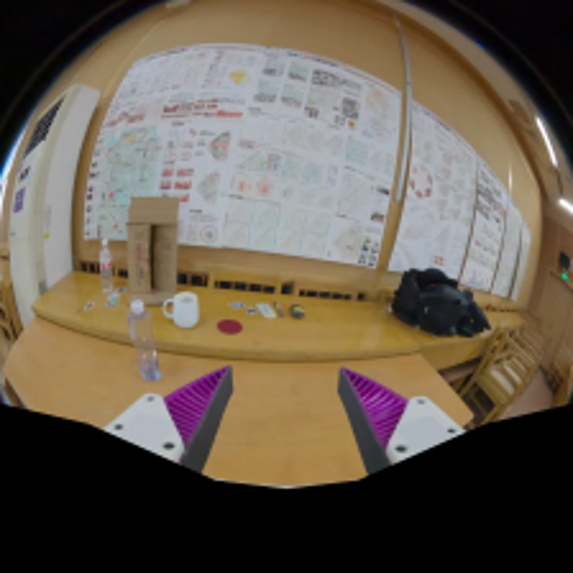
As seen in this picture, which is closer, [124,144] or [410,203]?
[124,144]

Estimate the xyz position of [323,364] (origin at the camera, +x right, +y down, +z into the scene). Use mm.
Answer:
(126, 271, 730)

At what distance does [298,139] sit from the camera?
87.7 cm

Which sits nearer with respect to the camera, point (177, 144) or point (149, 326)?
point (149, 326)

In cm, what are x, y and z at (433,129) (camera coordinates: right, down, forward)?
(95.9, -102.3, 91.7)

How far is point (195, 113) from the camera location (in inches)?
28.90

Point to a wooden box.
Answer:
[152, 249]

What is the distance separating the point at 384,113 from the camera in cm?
86.6

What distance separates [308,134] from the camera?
87.3 centimetres

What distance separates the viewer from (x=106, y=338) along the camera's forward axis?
1.822 ft

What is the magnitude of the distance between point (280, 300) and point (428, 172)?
3.900ft

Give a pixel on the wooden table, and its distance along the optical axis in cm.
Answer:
(308, 346), 74.1 cm

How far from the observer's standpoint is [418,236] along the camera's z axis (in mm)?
1193

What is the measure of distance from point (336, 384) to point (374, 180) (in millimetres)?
986

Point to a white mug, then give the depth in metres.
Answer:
(182,310), 0.655 metres

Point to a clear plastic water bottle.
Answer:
(141, 336)

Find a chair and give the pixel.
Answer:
(507, 374)

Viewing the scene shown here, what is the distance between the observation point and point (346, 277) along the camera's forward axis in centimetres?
120.9

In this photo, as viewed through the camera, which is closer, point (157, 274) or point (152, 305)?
point (152, 305)

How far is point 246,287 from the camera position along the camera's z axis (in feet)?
3.650

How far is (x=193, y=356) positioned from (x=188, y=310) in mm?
147

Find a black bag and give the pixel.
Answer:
[441,303]

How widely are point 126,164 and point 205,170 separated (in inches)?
17.46
